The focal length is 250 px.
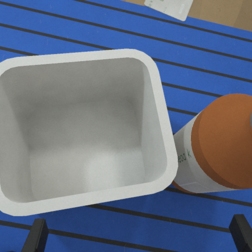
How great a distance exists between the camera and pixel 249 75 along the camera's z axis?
0.968 feet

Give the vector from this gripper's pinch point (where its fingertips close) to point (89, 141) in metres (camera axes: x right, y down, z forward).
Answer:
(-0.043, -0.036, 0.113)

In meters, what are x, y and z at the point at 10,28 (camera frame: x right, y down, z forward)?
(-0.126, -0.106, 0.277)

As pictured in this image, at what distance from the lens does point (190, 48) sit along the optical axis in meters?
0.30

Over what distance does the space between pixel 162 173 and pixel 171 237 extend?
3.78 inches

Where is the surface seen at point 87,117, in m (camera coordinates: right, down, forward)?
(-0.039, -0.009, 0.255)

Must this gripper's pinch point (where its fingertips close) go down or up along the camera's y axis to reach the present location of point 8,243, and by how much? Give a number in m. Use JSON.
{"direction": "down", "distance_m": 0.049}

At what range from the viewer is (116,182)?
0.787 feet

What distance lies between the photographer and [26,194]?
206mm

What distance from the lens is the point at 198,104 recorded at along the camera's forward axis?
277 mm

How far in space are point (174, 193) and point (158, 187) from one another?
91 millimetres

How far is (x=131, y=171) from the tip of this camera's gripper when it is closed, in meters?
0.11

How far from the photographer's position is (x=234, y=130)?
0.14m

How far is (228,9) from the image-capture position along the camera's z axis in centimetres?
32.0

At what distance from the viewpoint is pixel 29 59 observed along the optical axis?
7.04 inches

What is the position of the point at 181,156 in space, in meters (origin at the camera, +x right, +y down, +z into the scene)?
(0.043, 0.024, 0.194)

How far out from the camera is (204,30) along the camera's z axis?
0.31 meters

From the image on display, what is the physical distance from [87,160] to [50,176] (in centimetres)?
3.7

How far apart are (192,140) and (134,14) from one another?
0.20 meters

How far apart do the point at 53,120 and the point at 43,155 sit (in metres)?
0.04

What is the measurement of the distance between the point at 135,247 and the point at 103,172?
0.07 meters
